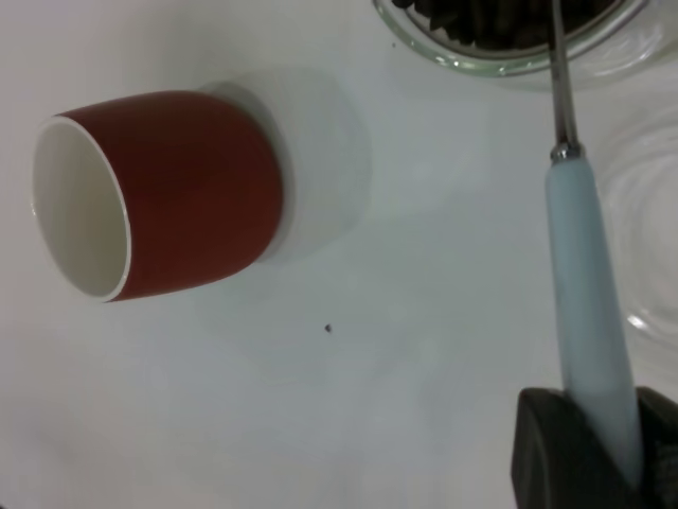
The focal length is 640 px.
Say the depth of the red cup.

26.0 cm, roughly.

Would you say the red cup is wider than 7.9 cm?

Yes.

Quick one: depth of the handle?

Maybe 11.6 cm.

